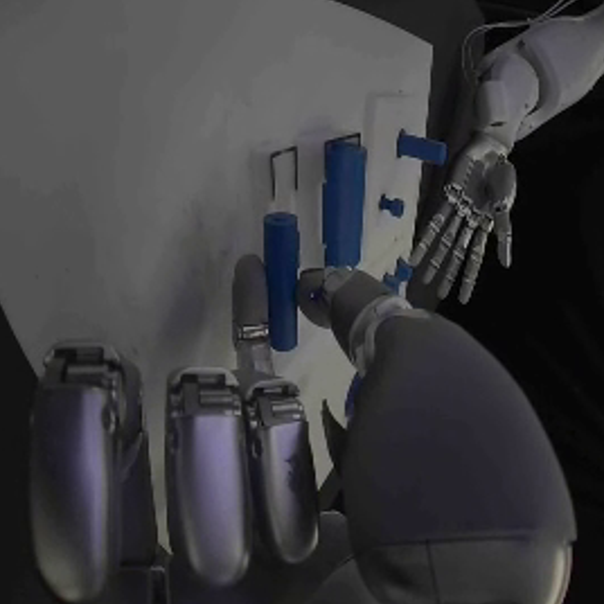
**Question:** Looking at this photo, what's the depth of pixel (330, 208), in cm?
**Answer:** 17.4 centimetres.

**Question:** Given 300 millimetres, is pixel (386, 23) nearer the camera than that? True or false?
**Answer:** True.

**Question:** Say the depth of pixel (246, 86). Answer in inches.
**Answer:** 5.1 inches.

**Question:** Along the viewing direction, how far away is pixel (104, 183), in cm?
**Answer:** 9.4 centimetres.

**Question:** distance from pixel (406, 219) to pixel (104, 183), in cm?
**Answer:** 32.1 centimetres.

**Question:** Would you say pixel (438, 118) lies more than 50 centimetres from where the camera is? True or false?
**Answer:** False.

